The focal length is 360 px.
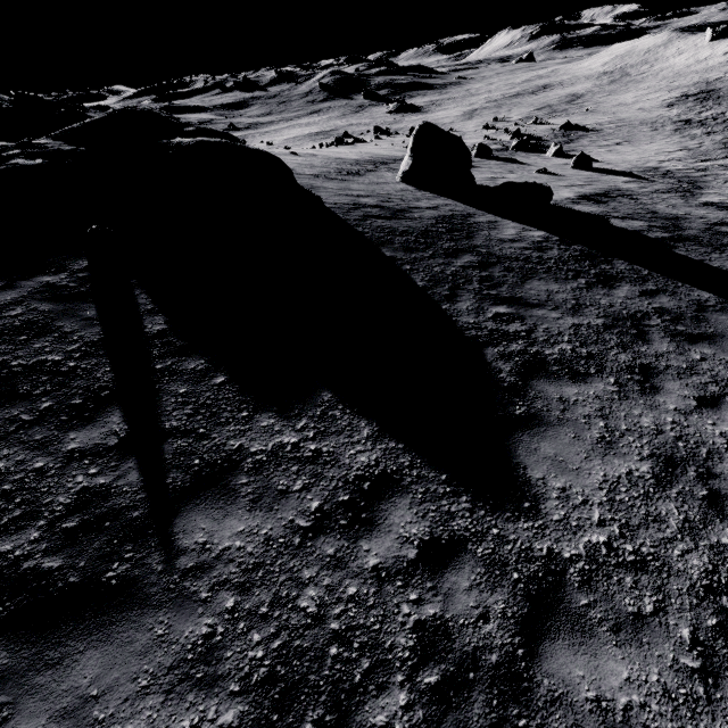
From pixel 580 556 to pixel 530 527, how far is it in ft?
1.95

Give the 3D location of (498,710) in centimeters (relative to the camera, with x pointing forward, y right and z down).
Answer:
(329, 122, 313)

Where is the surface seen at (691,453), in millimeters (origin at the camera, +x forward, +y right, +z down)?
(5562, 4998, 1365)

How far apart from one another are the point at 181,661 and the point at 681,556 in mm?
5619

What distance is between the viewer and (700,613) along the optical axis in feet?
12.9

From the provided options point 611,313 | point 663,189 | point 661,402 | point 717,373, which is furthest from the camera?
point 663,189

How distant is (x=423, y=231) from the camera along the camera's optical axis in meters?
11.9

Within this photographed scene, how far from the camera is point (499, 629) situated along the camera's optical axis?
3750 mm

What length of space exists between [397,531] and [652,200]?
21.9 metres

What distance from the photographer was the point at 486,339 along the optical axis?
759cm

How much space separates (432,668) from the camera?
11.4 ft

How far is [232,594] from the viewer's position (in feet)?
12.4

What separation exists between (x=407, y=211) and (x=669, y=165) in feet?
96.9

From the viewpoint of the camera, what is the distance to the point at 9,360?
5812 millimetres

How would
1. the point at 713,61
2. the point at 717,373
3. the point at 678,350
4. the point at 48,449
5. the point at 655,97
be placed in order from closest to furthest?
the point at 48,449 < the point at 717,373 < the point at 678,350 < the point at 655,97 < the point at 713,61

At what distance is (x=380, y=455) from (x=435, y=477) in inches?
31.9

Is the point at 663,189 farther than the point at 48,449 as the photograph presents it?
Yes

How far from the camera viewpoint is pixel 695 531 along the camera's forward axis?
15.2 feet

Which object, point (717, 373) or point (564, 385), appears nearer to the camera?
point (564, 385)

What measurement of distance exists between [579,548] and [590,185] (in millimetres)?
23238

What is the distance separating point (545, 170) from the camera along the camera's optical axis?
81.4 ft

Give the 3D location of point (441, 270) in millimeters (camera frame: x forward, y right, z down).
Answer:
(9805, 2099, -2528)

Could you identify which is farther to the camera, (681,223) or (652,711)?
(681,223)
